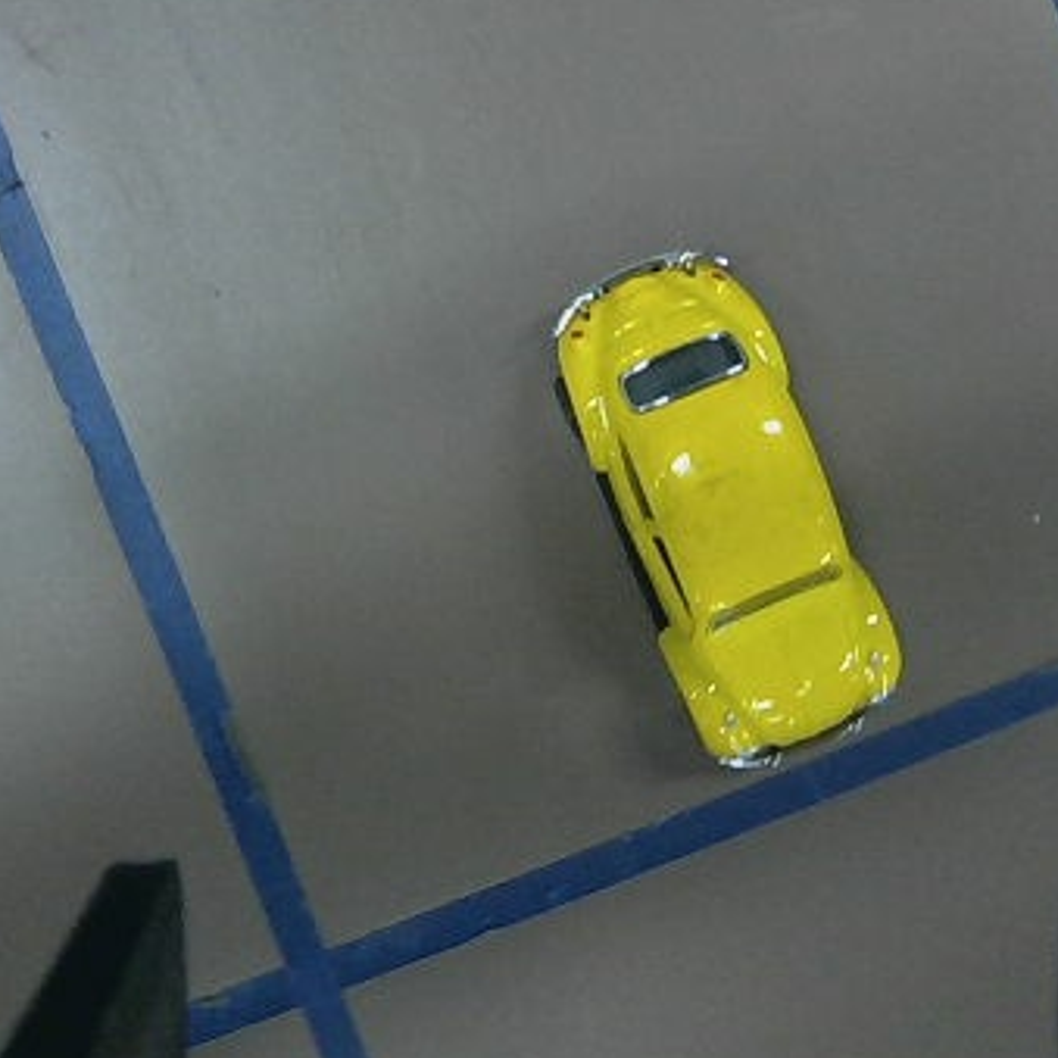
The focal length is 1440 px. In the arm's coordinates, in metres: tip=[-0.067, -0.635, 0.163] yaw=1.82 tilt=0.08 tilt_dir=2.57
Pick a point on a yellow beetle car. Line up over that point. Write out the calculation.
Yellow beetle car: at (778, 641)
Where the gripper would land: (513, 601)
Error right in the picture ≈ 0.052 m
Error up in the picture ≈ -0.003 m
Picture right, in the arm's axes = (cos(yaw), sin(yaw)) = (cos(1.82), sin(1.82)) = (-0.247, 0.969)
Picture up, in the arm's axes = (-sin(yaw), cos(yaw)) = (-0.969, -0.247)
Move = error right × picture right + error up × picture up = 0.052 × (-0.247, 0.969) + (-0.003) × (-0.969, -0.247) = (-0.010, 0.051) m
Goal = tip + move = (-0.067, -0.635) + (-0.010, 0.051) = (-0.077, -0.584) m
Length of the move = √((-0.010)² + 0.051²) = 0.052 m
Already lined up (within 0.02 m)? 0.052 ≥ 0.02, so no
